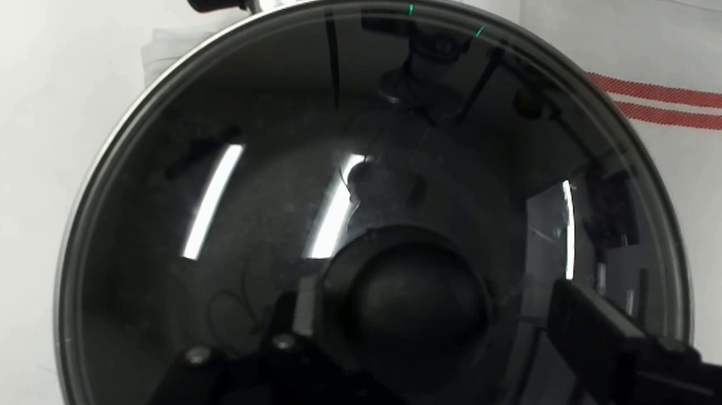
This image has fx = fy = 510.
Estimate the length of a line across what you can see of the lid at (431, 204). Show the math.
Actual size ≈ 24.2 cm
Opposite edges: (63, 255), (656, 173)
Size in the image = sqrt((656 - 63)^2 + (255 - 173)^2) = 599 px
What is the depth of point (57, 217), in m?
0.303
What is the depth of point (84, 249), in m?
0.204
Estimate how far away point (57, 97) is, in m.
0.307
